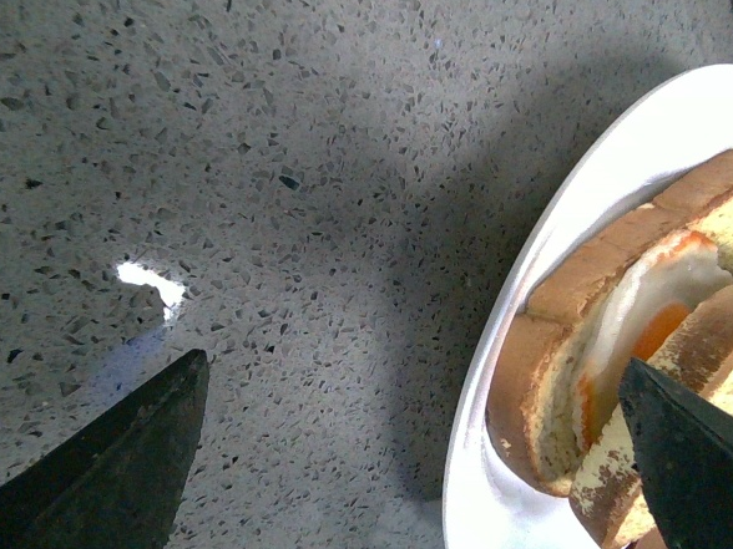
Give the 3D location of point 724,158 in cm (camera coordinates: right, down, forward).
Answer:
(13.8, -4.5, 19.1)

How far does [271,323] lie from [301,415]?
31 mm

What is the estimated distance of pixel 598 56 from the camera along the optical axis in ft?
0.551

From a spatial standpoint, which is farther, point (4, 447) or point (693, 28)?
point (693, 28)

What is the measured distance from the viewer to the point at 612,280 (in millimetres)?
173

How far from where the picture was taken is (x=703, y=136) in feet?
0.586

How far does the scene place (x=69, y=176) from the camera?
89 millimetres

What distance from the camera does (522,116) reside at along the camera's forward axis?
0.154 m

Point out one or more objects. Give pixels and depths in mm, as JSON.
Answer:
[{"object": "fried egg", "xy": [646, 316], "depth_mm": 174}]

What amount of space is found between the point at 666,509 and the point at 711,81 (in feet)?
0.436

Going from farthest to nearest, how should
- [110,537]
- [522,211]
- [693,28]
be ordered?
[693,28] → [522,211] → [110,537]

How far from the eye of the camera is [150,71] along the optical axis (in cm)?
9.1

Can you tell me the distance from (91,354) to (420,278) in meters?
0.088

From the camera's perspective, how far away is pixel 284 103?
0.356 ft

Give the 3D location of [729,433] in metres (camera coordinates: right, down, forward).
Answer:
(0.056, 0.024, 0.076)

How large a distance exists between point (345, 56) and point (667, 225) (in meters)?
0.135

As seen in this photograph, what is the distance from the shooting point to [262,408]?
0.129 meters

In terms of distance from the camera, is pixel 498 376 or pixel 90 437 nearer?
pixel 90 437
